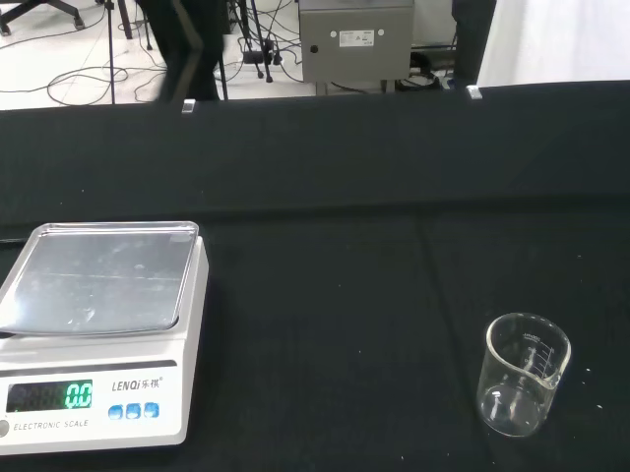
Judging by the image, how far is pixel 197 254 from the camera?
0.65m

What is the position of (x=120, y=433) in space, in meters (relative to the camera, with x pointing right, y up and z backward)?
(-0.171, -0.171, -0.525)

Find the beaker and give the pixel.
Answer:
[525,373]

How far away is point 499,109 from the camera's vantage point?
101.9cm

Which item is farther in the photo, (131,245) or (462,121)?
(462,121)

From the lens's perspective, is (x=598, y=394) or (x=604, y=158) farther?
(x=604, y=158)

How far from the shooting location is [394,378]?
1.976 feet

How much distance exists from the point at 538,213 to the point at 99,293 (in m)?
0.56

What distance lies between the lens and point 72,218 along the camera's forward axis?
2.586 ft

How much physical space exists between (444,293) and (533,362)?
0.15 metres

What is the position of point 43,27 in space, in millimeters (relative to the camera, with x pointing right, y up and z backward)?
(-1246, 958, -2762)

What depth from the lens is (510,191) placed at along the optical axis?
0.84 metres

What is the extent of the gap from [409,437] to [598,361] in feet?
0.72

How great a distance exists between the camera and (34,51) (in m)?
2.57

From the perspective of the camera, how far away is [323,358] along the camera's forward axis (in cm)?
62.0

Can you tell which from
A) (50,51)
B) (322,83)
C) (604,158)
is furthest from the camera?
(50,51)

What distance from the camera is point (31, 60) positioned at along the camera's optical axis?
8.210 ft

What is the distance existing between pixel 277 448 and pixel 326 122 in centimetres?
58.2
